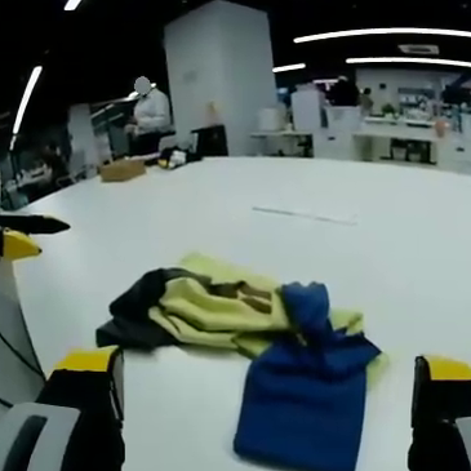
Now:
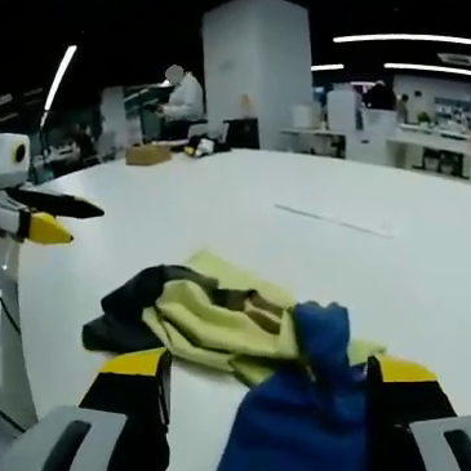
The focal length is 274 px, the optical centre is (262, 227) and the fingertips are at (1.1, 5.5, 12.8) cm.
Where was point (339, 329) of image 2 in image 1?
[319, 301]
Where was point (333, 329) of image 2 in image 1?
[314, 302]
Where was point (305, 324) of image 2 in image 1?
[291, 301]
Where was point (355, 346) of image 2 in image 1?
[335, 314]
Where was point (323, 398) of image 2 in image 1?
[315, 356]
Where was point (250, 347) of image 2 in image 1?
[250, 324]
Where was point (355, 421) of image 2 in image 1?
[344, 371]
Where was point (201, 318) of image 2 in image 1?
[203, 307]
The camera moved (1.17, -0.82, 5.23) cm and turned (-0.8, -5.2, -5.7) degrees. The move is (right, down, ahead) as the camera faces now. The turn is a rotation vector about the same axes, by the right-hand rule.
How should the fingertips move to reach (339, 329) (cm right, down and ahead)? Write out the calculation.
Same point in image 1: (319, 301)
Lens distortion: too large to triangulate
Estimated depth ~ 20.6 cm
Right of the camera ~ 6.3 cm
Down from the camera ~ 8.3 cm
Offset = (right, down, depth) - fingertips = (6.3, 8.3, 20.6) - (1.1, 5.5, 12.8) = (5.2, 2.8, 7.8) cm
Is that point where the fingertips would close? no
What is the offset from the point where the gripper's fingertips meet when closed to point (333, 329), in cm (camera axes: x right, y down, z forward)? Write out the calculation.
Same point in image 1: (314, 302)
Lens distortion: too large to triangulate
Estimated depth ~ 20.6 cm
Right of the camera ~ 5.7 cm
Down from the camera ~ 8.3 cm
Offset = (right, down, depth) - fingertips = (5.7, 8.3, 20.6) - (1.1, 5.5, 12.8) = (4.6, 2.8, 7.8) cm
Is that point where the fingertips would close? no
